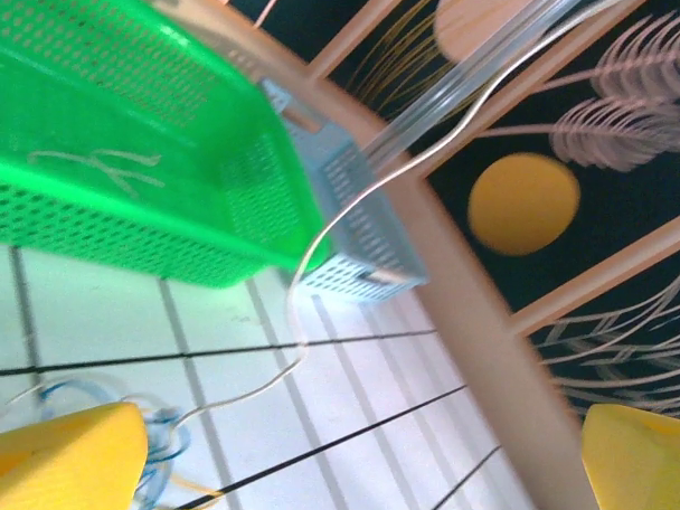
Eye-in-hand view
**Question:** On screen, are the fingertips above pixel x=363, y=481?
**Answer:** Yes.

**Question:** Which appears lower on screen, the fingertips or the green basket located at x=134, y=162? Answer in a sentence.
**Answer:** In the picture, the fingertips appear lower than the green basket located at x=134, y=162.

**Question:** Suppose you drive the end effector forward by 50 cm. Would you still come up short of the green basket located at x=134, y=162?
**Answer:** no

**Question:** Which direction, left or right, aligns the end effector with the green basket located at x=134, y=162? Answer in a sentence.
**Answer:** The lateral correction needed for the green basket located at x=134, y=162 is to the left.

